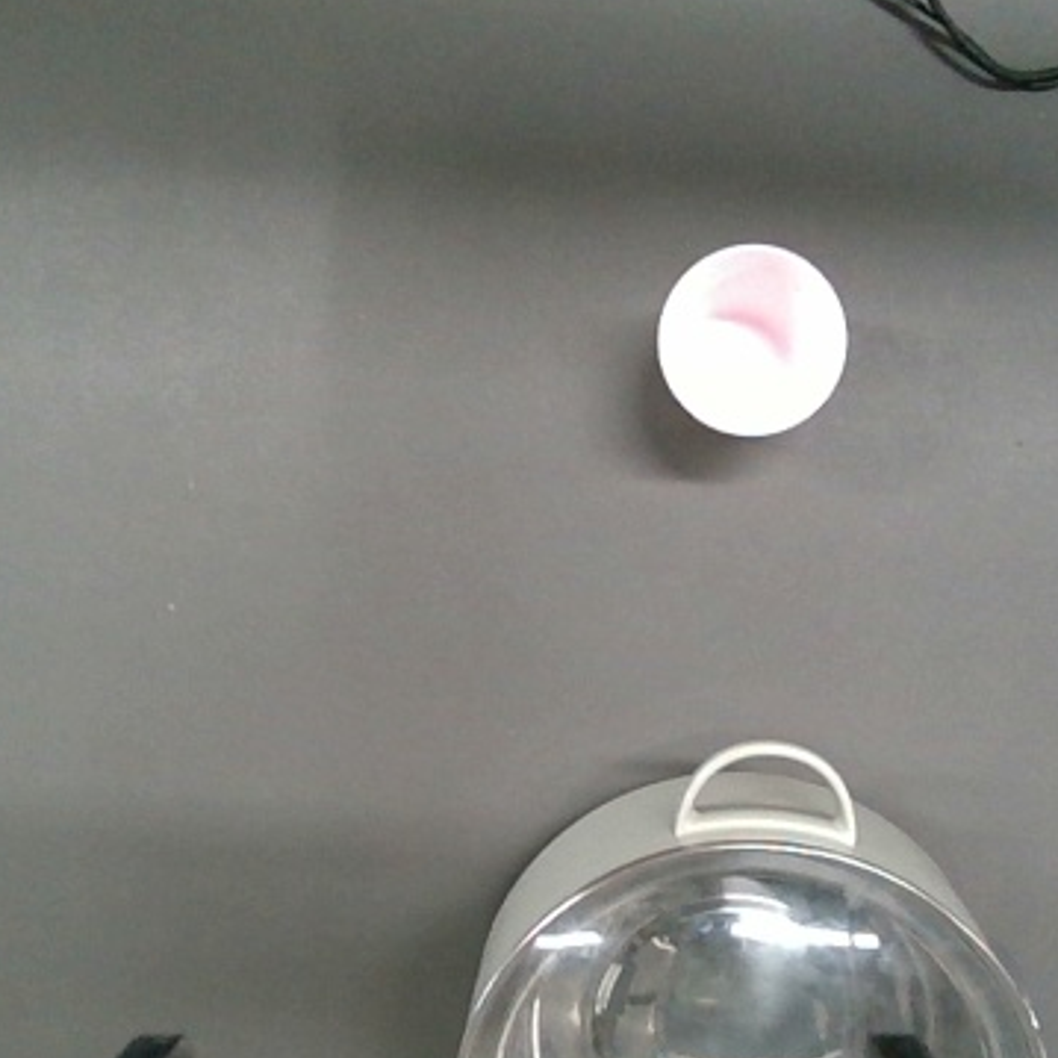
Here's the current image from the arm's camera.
**Question:** With 12 o'clock as straight ahead, which is closer to the direction of the pink cup for a viewer at the camera looking where it looks: 3 o'clock or 9 o'clock?
**Answer:** 3 o'clock

**Question:** The pink cup gets reached by a sideways scan starting at the image centre if the scan goes which way, left or right?
**Answer:** right

